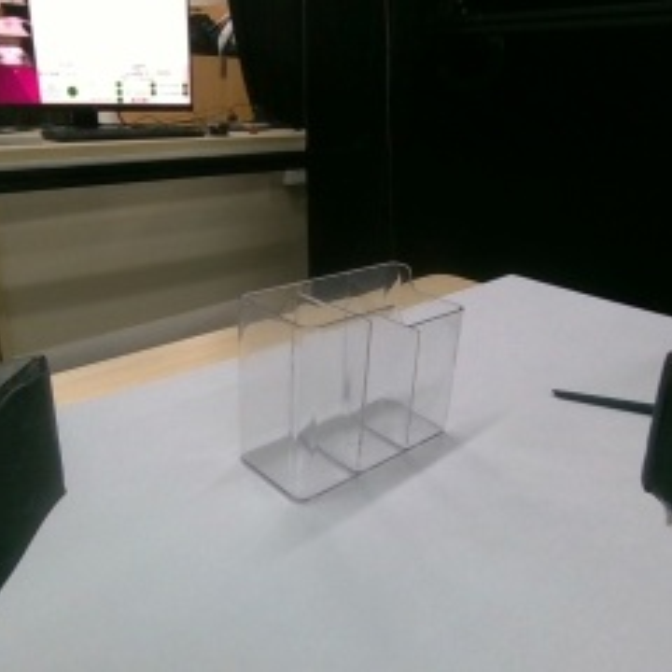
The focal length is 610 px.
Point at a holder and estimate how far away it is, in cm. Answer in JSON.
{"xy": [348, 379], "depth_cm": 31.7}
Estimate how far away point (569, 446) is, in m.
0.382
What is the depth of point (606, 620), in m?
0.256
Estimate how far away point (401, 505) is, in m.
0.326
